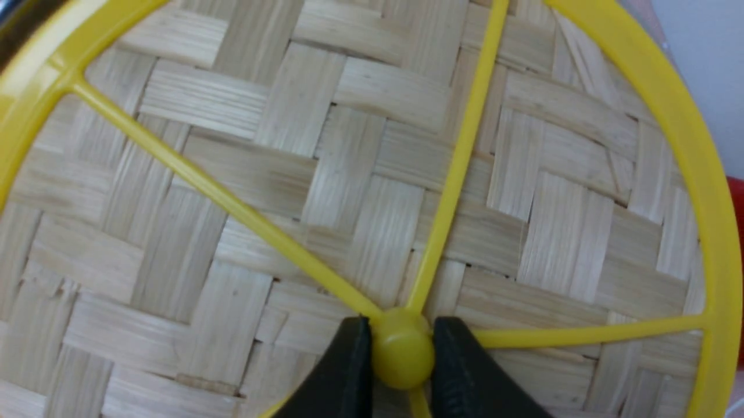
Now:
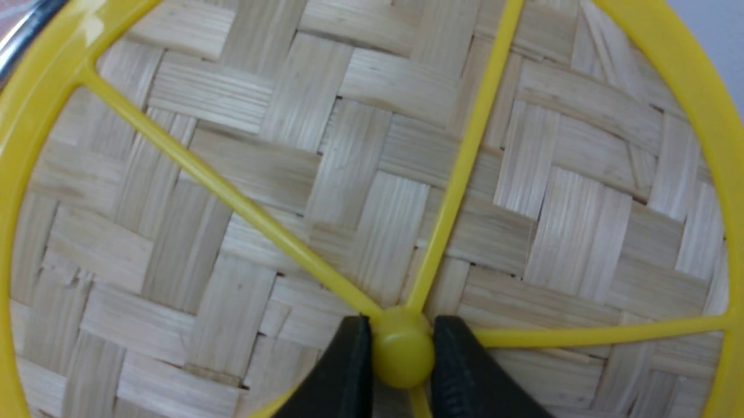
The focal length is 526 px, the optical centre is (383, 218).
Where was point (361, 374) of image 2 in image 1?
on the gripper
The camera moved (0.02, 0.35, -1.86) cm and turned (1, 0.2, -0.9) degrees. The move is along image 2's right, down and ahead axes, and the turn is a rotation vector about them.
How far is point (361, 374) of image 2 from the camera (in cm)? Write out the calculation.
In image 1: it moves with the camera, so can't triangulate
Estimated depth ≈ 9.2 cm
